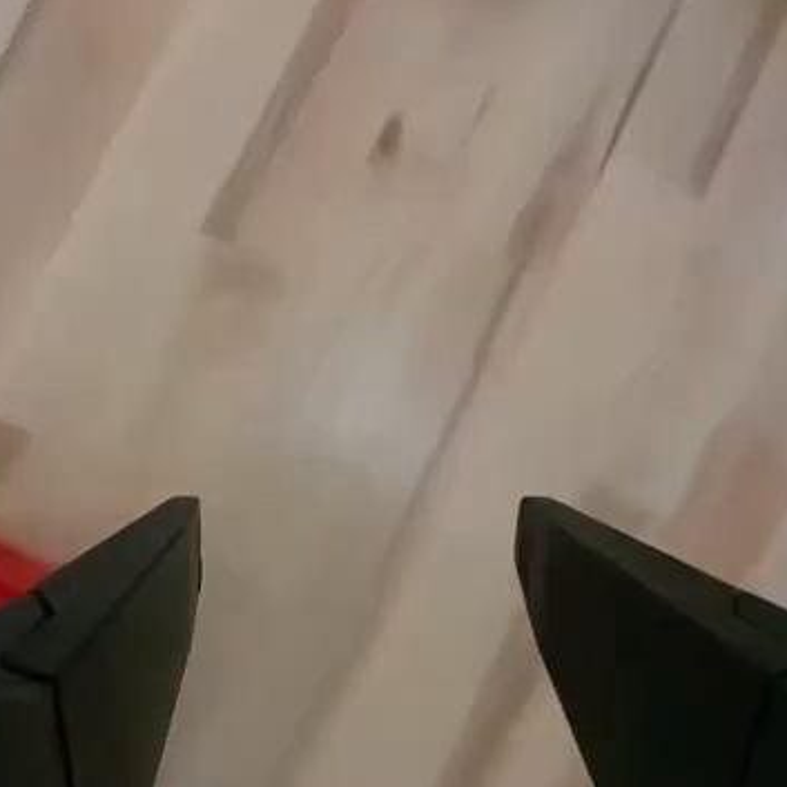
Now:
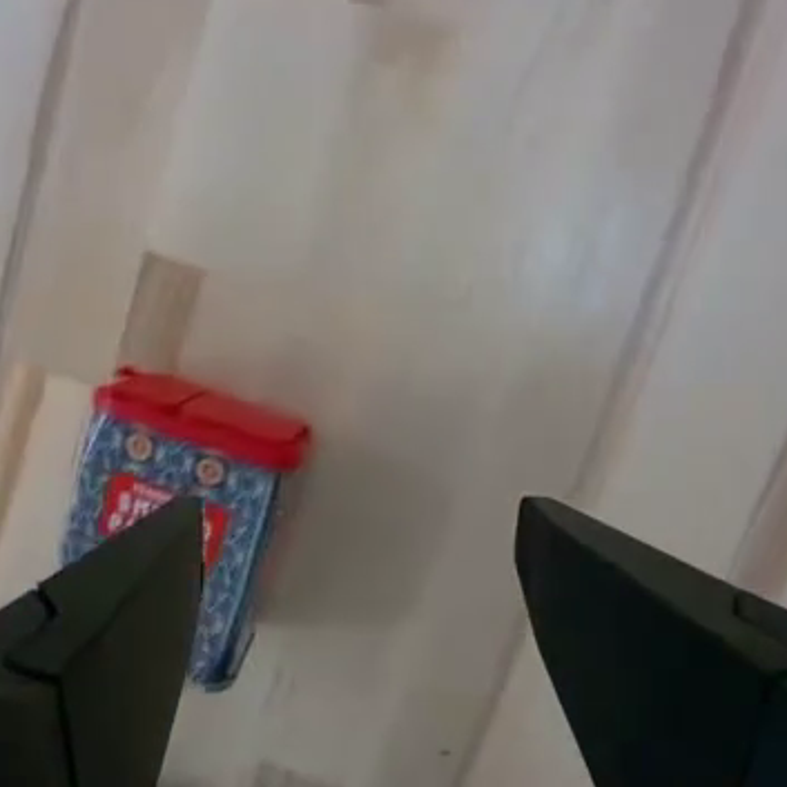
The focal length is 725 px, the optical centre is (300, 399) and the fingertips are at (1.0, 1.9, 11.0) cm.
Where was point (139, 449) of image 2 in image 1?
out of view
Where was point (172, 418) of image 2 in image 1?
out of view
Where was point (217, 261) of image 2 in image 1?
[42, 422]
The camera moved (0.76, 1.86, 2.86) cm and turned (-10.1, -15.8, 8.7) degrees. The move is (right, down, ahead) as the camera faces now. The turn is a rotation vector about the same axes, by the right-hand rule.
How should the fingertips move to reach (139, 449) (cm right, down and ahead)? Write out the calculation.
Same point in image 1: out of view, so can't triangulate
Depth by eye ≈ 21.2 cm
Right of the camera = (x - centre x) · depth / focal length = (139 - 300) · 21.2 / 725 = -4.7 cm
Down from the camera = (y - centre y) · depth / focal length = (449 - 399) · 21.2 / 725 = 1.5 cm
Offset = (right, down, depth) - fingertips = (-4.7, 1.5, 21.2) - (1.0, 1.9, 11.0) = (-5.7, -0.4, 10.2) cm
If I closed now, would that point be between the fingertips? no
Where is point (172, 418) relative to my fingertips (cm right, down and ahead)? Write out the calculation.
Same point in image 1: out of view, so can't triangulate
Depth by eye ≈ 21.0 cm
Right of the camera = (x - centre x) · depth / focal length = (172 - 300) · 21.0 / 725 = -3.7 cm
Down from the camera = (y - centre y) · depth / focal length = (418 - 399) · 21.0 / 725 = 0.6 cm
Offset = (right, down, depth) - fingertips = (-3.7, 0.6, 21.0) - (1.0, 1.9, 11.0) = (-4.7, -1.3, 10.0) cm
If I closed now, would that point be between the fingertips? no
